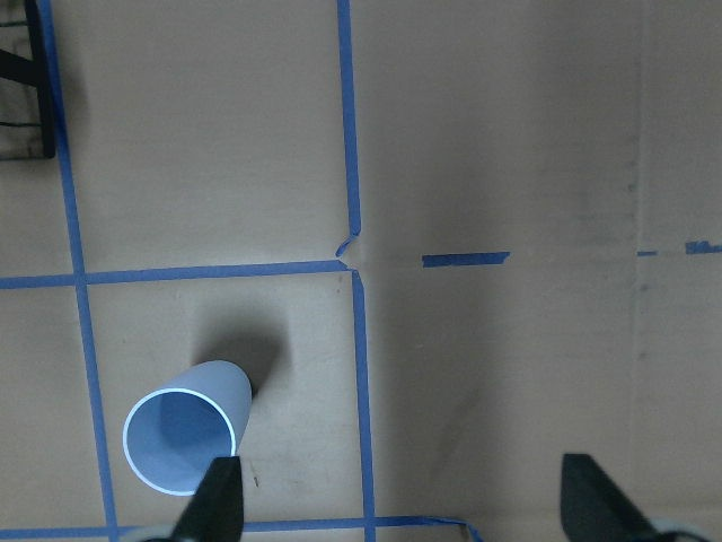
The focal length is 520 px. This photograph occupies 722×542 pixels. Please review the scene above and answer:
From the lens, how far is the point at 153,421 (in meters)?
0.405

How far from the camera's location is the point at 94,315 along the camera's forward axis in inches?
17.99

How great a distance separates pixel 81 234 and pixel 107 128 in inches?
3.65

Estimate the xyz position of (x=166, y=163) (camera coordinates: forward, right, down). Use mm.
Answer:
(437, -167, -90)

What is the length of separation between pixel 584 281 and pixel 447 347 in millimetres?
130

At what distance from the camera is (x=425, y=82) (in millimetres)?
424

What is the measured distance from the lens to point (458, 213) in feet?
1.443

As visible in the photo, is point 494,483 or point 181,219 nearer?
point 181,219

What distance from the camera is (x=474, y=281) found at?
1.470 ft

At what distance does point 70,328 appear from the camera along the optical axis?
0.459 meters

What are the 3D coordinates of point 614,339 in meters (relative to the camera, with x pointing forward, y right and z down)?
(0.454, 0.216, 0.060)

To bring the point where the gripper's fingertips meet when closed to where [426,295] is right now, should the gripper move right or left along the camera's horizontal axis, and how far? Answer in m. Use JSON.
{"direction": "right", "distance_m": 0.041}

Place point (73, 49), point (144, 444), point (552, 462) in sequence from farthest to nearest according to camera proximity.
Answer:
1. point (552, 462)
2. point (73, 49)
3. point (144, 444)

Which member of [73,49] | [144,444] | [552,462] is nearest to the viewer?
[144,444]

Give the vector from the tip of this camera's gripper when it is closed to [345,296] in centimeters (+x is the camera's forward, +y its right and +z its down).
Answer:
(29.1, -2.9, -3.6)

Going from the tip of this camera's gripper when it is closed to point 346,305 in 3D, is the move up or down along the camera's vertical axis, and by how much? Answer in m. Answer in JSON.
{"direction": "up", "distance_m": 0.028}

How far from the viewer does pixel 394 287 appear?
1.476ft

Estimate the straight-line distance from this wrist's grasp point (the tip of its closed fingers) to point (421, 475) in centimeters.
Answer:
34.2

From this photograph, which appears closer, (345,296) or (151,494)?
(345,296)

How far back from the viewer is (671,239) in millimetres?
440

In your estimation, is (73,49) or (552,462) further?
(552,462)

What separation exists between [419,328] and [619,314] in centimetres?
17.3

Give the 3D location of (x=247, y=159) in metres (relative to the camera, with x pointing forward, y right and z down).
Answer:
(0.435, -0.099, -0.092)

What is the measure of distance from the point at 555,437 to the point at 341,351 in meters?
0.207

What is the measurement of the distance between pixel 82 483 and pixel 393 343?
31.6cm

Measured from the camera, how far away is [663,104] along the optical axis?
16.70 inches

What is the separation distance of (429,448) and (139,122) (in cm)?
37.7
